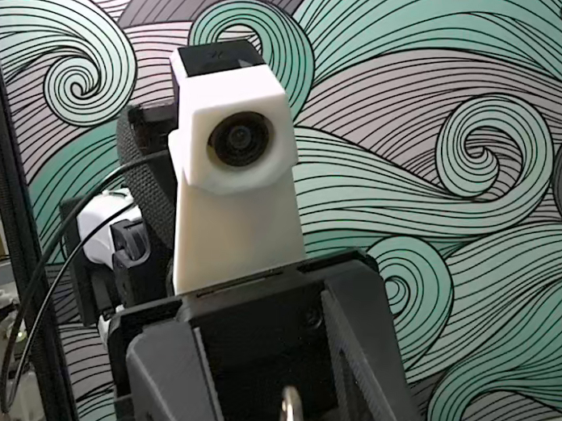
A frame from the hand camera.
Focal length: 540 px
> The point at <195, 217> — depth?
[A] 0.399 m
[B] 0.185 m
B
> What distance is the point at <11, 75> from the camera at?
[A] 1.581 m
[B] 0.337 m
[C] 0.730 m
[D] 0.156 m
C
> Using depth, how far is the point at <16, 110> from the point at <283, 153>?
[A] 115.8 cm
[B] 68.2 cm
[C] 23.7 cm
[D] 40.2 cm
B
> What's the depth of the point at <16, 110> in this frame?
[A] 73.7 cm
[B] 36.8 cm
A
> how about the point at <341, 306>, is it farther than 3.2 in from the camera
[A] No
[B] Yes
B
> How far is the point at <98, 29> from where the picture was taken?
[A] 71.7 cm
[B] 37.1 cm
A
